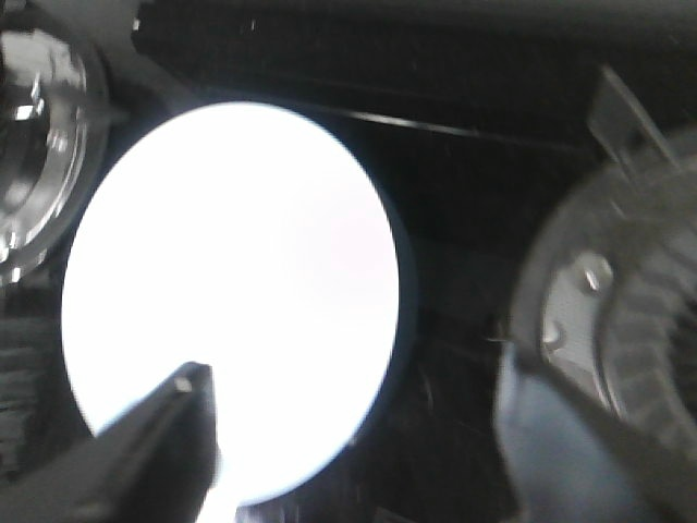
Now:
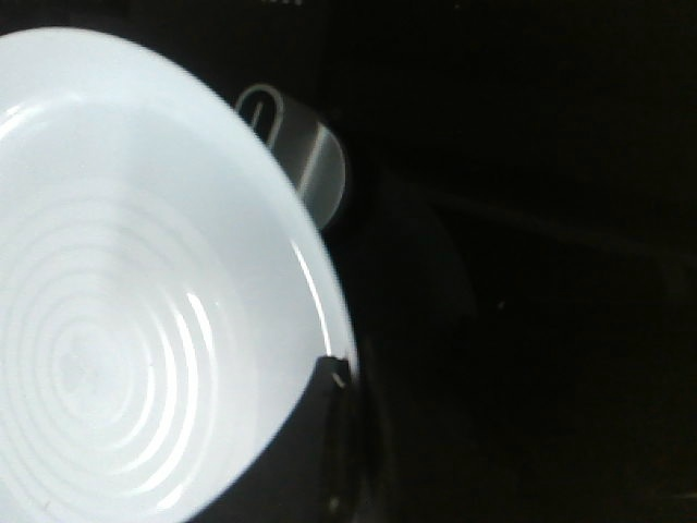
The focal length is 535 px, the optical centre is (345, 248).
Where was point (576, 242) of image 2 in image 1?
out of view
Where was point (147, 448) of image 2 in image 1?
out of view
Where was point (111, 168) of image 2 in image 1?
out of view
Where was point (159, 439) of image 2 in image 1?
out of view
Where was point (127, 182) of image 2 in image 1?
out of view
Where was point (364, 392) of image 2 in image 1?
on the gripper
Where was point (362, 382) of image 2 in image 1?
on the gripper
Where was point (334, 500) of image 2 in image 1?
on the gripper
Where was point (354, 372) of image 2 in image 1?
on the gripper
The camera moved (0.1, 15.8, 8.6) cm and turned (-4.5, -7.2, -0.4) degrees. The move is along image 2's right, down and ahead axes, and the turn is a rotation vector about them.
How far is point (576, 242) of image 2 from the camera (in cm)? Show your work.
Match in image 1: out of view, so can't triangulate
Depth by eye ≈ 14.6 cm
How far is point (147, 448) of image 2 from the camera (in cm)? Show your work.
Match in image 1: out of view, so can't triangulate
Depth by eye ≈ 14.9 cm
